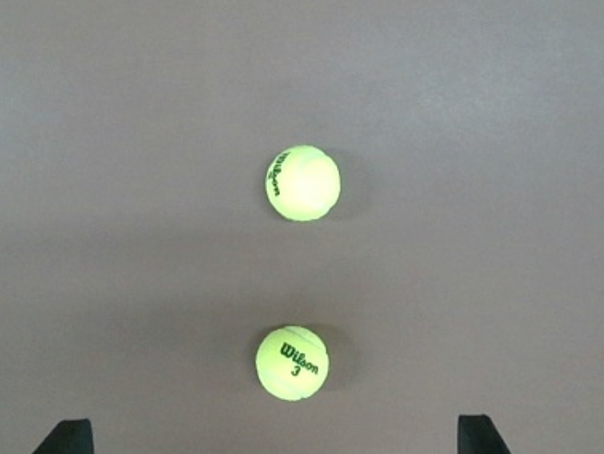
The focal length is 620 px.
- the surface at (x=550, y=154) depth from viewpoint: 22.5 in
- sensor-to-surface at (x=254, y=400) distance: 25.0 in
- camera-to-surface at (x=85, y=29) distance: 23.4 in
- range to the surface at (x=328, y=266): 24.0 in
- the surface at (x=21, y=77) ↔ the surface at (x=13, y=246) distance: 6.7 in
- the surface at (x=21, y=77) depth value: 23.9 in
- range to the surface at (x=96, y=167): 24.1 in
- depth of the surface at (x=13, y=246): 24.9 in
